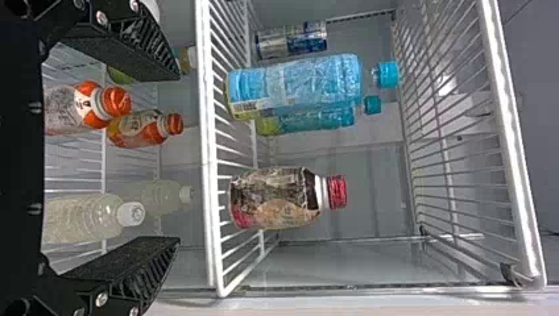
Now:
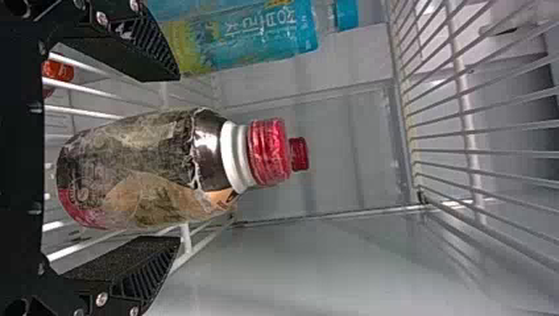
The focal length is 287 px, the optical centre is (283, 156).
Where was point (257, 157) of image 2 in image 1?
[334, 195]
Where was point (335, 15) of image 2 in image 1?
[366, 105]
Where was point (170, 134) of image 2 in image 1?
[292, 181]
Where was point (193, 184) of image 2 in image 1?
[303, 206]
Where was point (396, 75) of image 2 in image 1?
[405, 139]
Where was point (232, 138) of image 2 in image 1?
[320, 184]
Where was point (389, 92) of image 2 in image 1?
[400, 150]
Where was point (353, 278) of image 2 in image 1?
[376, 271]
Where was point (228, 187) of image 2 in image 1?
[317, 209]
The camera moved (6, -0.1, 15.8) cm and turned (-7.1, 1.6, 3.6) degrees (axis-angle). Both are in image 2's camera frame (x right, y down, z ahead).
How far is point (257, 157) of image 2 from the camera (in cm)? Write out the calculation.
Match in image 1: (334, 195)
Lens distortion: small
Without the rotation = (334, 195) rotated by (7.1, -1.6, -3.6) degrees = (327, 156)
Shift in x = 327 − 257 = 70 px
Pixels from centre = 327 − 283 = 44 px
Depth = (focal length × move right − pixels from centre × move ahead) ÷ shift = (287 × 6 − 44 × 15.8) ÷ 70 = (1722 − 695.2) ÷ 70 = 1026.8 ÷ 70 = 14.7 cm
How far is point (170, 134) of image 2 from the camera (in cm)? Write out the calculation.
Match in image 1: (292, 181)
Lens distortion: small
Without the rotation = (292, 181) rotated by (7.1, -1.6, -3.6) degrees = (284, 145)
Shift in x = 284 − 170 = 114 px
Pixels from centre = 284 − 283 = 1 px
Depth = (focal length × move right − pixels from centre × move ahead) ÷ shift = (287 × 6 − 1 × 15.8) ÷ 114 = (1722 − 15.8) ÷ 114 = 1706.2 ÷ 114 = 15.0 cm
